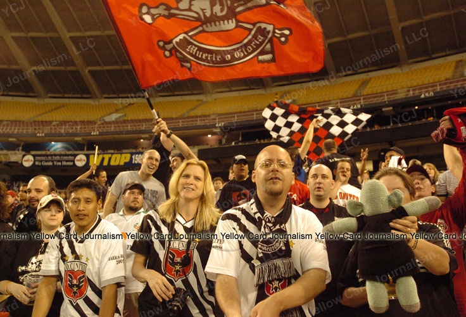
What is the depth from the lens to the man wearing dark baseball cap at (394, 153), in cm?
484.4
